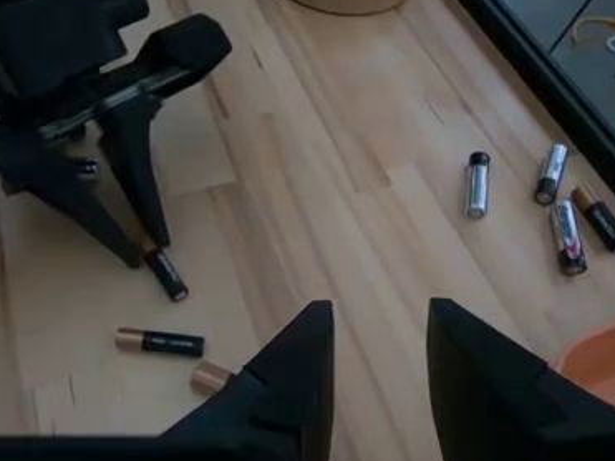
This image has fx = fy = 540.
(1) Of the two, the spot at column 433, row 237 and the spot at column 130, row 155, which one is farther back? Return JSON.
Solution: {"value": "spot at column 433, row 237"}
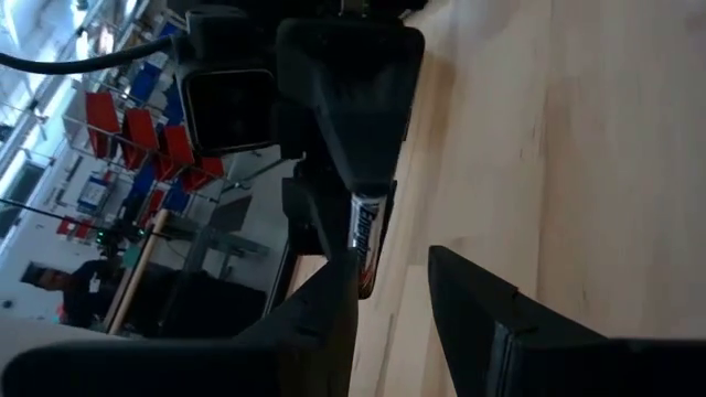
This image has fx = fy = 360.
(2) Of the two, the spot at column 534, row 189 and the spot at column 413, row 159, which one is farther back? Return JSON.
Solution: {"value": "spot at column 413, row 159"}
